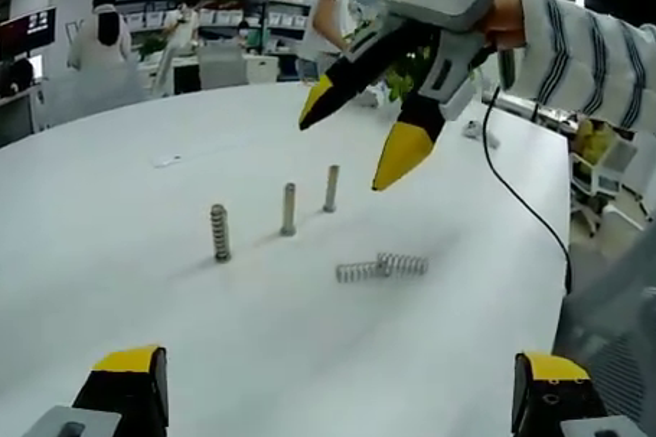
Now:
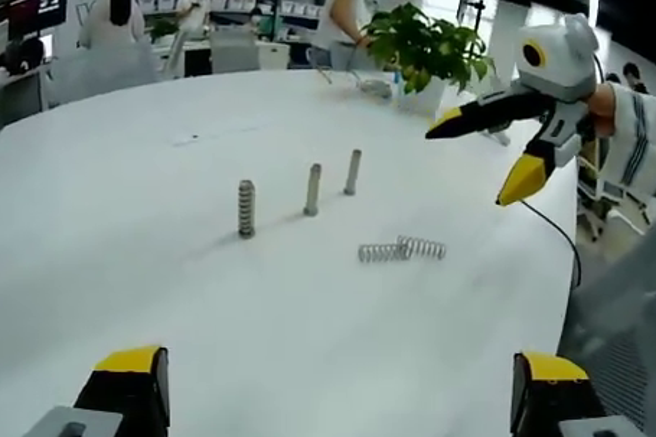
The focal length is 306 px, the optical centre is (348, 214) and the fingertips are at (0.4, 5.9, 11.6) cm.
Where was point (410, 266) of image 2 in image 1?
[391, 283]
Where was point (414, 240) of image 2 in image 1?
[394, 256]
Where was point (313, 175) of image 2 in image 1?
[288, 194]
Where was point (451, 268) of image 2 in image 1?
[434, 283]
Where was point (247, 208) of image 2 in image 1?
[220, 232]
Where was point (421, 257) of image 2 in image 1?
[402, 273]
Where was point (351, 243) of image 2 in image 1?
[329, 262]
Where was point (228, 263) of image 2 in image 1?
[204, 288]
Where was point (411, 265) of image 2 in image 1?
[392, 282]
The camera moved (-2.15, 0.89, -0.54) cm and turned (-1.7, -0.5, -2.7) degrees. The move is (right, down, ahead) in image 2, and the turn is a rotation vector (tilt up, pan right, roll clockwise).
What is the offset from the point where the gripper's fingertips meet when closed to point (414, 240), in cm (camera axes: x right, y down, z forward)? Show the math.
Same point in image 1: (394, 256)
Lens distortion: small
Corrected for the turn = (394, 256) rotated by (1.7, 0.5, 2.7) degrees = (395, 249)
Disparity in x = 395 - 414 = -19 px
Pixels from centre = 395 - 348 = 47 px
Depth = (focal length × move right - pixels from centre × move ahead) / disparity = (306 × (-2.15) - 47 × (-0.54)) / (-19) = (-657.9 - (-25.38)) / (-19) = -632.52 / (-19) = 33.3 cm
Right of the camera ≈ 7.4 cm
Down from the camera ≈ 2.8 cm
Offset = (right, down, depth) - fingertips = (7.4, 2.8, 33.3) - (0.4, 5.9, 11.6) = (7.0, -3.1, 21.7) cm
Would closing now pinch that exact spot? no
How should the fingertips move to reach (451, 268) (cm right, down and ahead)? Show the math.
Same point in image 1: (434, 283)
Lens distortion: too large to triangulate
Depth by eye ≈ 30.3 cm
Right of the camera ≈ 10.9 cm
Down from the camera ≈ 5.7 cm
Offset = (right, down, depth) - fingertips = (10.9, 5.7, 30.3) - (0.4, 5.9, 11.6) = (10.5, -0.2, 18.7) cm
Would closing now pinch that exact spot? no
